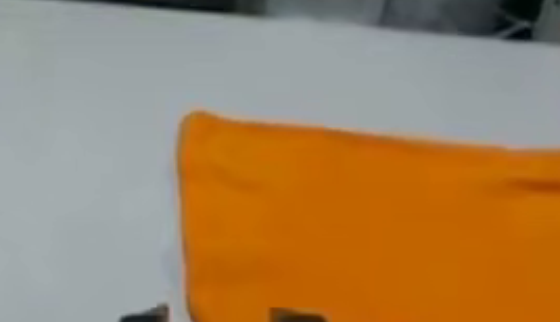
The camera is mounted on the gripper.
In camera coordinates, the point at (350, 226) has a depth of 416 mm.
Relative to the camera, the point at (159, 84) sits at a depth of 539 mm.
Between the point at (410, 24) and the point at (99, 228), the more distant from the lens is the point at (410, 24).
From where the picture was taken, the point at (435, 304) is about 371 mm away.
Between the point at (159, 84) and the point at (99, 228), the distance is 192 mm.
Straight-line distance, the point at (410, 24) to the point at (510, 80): 1473 mm.
